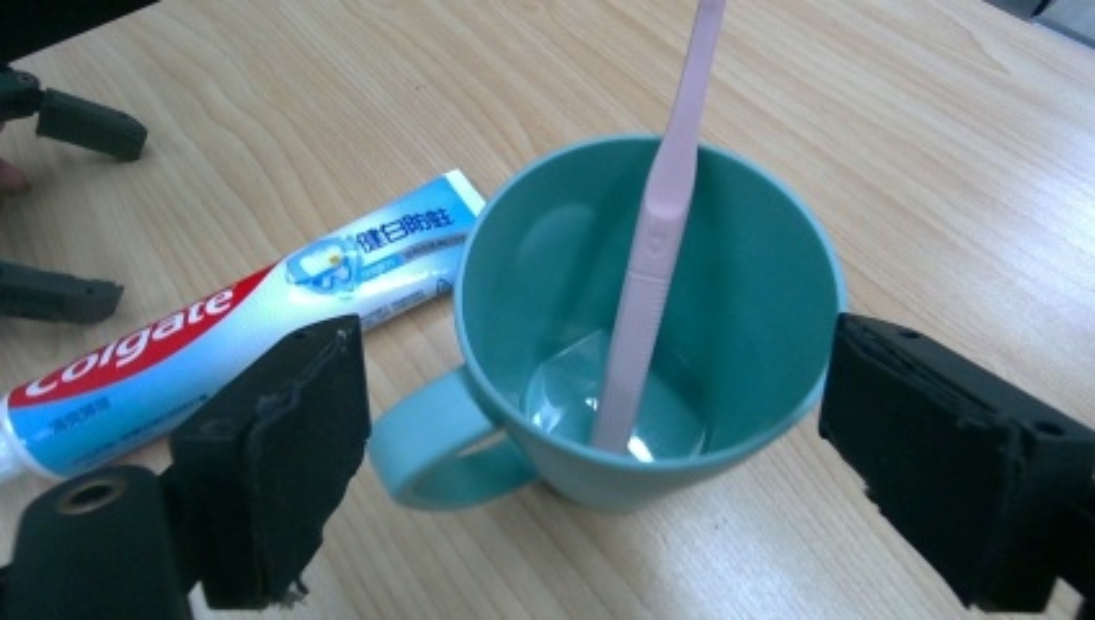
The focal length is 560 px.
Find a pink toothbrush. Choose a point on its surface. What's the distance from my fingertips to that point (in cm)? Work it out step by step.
Where the fingertips would meet: pixel (591, 342), depth: about 11.2 cm
Pink toothbrush: pixel (659, 244), depth: about 14.6 cm
Forward = object depth - fingertip depth = 14.6 - 11.2 = 3.4 cm
Right of the fingertips: about 2.1 cm
Down from the fingertips: about -2.3 cm
Total distance = sqrt(forward^2 + right^2 + down^2) = sqrt(3.4^2 + 2.1^2 + (-2.3)^2) = 4.6 cm
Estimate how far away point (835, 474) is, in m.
0.201
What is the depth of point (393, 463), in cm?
12.1
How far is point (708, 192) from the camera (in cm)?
15.1
